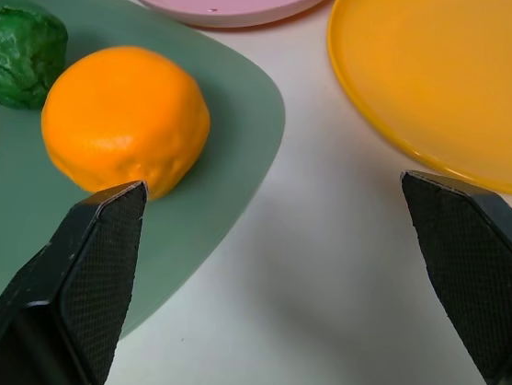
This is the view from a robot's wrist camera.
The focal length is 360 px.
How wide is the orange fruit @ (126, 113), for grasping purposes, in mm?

About 71 millimeters, judging by the image.

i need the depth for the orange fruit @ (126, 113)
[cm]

Roughly 14.8 centimeters from the viewpoint.

